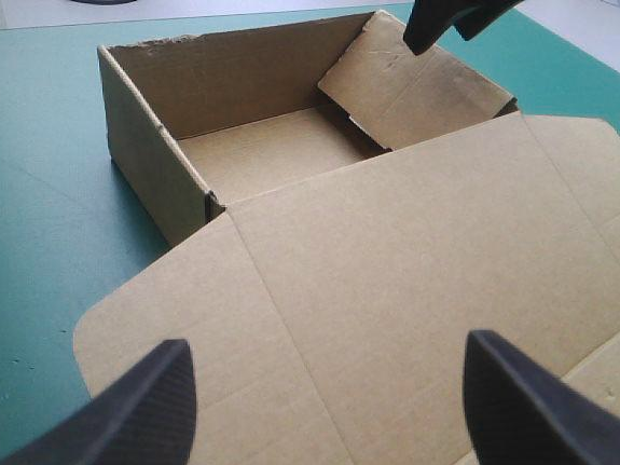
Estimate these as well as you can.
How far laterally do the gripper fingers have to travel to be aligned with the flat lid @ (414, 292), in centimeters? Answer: From here, 5.4cm right.
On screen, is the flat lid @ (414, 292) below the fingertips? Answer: No.
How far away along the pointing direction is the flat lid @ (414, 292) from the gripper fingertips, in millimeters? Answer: The flat lid @ (414, 292) is 184mm ahead.
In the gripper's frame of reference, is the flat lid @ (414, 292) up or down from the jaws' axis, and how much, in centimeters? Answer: It's 7.5cm down.
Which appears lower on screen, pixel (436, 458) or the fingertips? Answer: In the picture, pixel (436, 458) appears lower than the fingertips.
